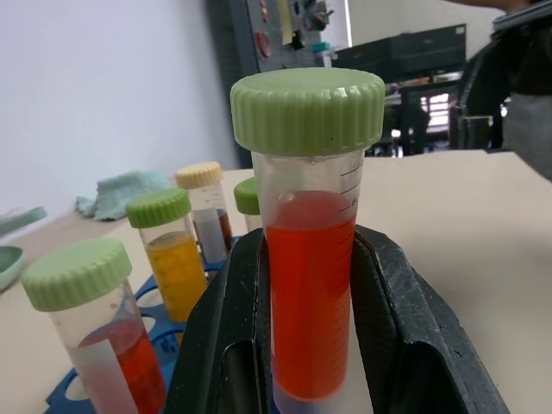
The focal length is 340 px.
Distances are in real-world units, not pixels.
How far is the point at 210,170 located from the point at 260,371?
19.7cm

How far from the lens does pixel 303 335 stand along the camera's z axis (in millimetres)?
94

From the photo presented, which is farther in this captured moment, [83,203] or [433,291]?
[83,203]

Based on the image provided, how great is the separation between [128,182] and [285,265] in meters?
0.584

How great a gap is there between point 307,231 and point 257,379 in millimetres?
32

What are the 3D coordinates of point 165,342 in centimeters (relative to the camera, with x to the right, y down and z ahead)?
(-6.0, 7.3, 18.3)

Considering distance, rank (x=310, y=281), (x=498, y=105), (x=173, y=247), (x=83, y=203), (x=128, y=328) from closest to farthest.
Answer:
(x=310, y=281) → (x=128, y=328) → (x=498, y=105) → (x=173, y=247) → (x=83, y=203)

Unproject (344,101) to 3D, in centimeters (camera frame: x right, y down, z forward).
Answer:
(1.3, -2.0, 6.2)

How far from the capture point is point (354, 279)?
0.090 m

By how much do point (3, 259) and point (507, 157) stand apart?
0.736 m

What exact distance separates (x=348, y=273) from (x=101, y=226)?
1.832 feet

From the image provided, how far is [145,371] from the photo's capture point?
0.438 ft

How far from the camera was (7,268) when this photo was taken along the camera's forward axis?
409 millimetres

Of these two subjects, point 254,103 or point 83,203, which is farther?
point 83,203

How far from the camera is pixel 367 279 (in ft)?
0.252

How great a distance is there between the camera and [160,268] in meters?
0.188

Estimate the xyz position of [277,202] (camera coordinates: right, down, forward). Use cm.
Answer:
(0.0, -0.2, 7.8)

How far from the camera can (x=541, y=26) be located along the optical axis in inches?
6.38

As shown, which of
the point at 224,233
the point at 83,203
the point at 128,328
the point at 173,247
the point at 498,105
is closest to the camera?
the point at 128,328

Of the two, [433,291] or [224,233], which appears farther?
[224,233]

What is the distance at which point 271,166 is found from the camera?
0.074 m

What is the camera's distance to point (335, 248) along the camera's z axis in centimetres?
8.1
